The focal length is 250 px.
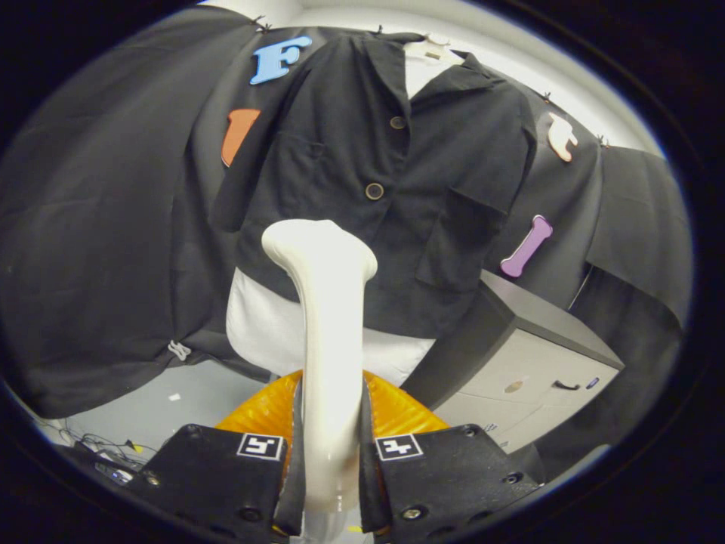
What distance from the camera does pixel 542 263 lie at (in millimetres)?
855

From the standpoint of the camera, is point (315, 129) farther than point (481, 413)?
No

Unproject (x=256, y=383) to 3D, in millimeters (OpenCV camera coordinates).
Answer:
(-562, 693, 1125)

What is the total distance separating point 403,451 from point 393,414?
0.112 ft

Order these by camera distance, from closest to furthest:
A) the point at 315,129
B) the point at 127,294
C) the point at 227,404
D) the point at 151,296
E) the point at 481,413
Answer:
the point at 315,129
the point at 481,413
the point at 127,294
the point at 151,296
the point at 227,404

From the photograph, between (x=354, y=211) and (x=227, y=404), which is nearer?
(x=354, y=211)

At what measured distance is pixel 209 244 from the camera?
905 mm

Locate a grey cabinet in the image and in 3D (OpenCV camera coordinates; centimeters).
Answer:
[526, 355], at (24.0, 13.2, 28.0)

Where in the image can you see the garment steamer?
(325, 324)

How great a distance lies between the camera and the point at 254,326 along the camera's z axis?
1.222 ft

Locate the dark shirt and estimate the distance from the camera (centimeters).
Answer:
(374, 189), 30.4 centimeters

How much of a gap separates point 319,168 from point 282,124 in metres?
0.116

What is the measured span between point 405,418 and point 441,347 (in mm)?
324

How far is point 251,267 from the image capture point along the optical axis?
1.117 feet

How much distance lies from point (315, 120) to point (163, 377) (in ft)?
4.540

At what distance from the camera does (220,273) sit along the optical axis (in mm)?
970

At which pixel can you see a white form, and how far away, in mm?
[269, 329], 371 mm

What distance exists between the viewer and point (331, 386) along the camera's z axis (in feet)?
0.335

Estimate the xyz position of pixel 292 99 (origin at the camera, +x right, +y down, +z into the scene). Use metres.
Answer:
(-0.101, -0.324, 0.294)

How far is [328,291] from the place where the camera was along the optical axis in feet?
0.435

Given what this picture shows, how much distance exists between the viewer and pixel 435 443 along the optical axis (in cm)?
6.0
